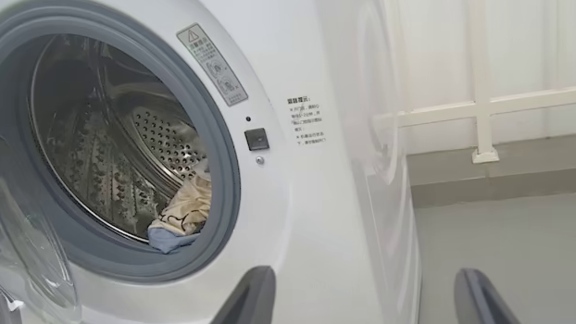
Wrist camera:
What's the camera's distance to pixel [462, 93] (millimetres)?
1338 mm
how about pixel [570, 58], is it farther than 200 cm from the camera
no
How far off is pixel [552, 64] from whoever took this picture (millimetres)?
1249 mm
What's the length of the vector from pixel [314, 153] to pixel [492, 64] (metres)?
1.045 m
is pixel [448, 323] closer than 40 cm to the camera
no
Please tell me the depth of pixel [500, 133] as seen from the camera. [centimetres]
137.7 cm
